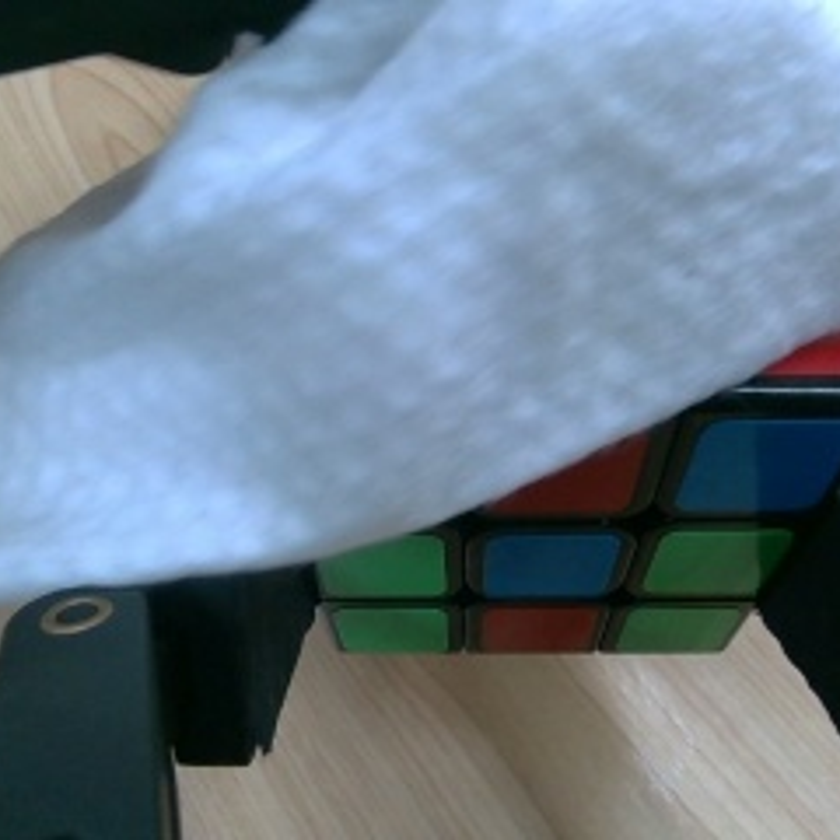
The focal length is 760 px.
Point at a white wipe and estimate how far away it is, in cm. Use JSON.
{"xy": [432, 299], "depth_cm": 6.7}
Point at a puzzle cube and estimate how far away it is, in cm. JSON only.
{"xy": [607, 533], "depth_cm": 7.9}
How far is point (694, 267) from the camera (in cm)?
6.6
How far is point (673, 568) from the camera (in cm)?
8.4
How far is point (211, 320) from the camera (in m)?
0.074
